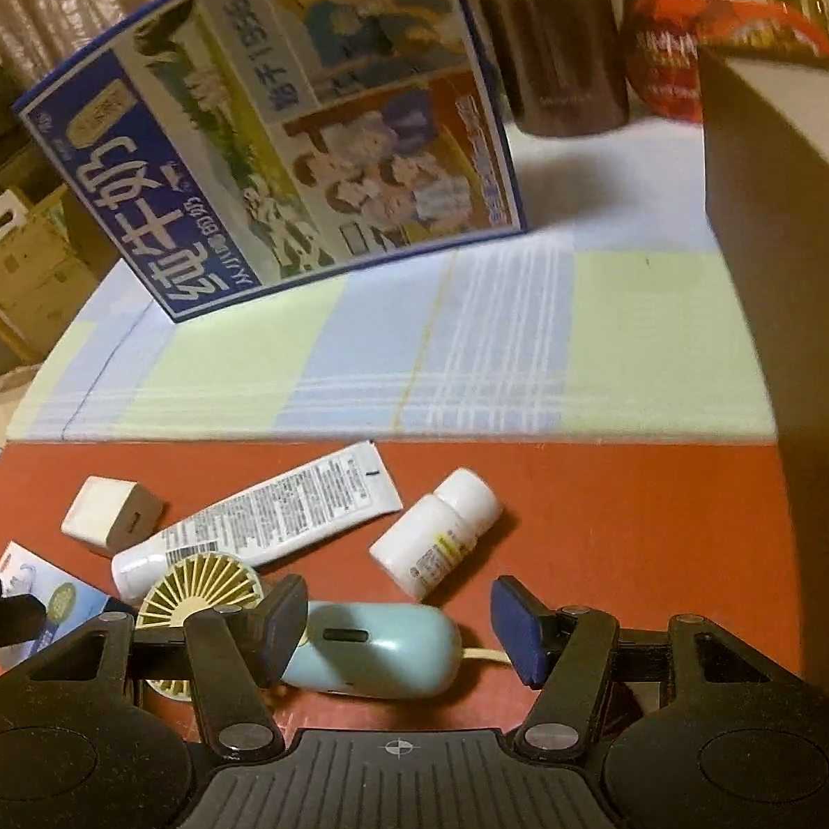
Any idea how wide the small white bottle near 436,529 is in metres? Approx. 0.026 m
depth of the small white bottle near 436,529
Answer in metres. Approx. 0.182 m
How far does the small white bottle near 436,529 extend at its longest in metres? Approx. 0.047 m
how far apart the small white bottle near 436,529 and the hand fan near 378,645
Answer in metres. Approx. 0.047 m
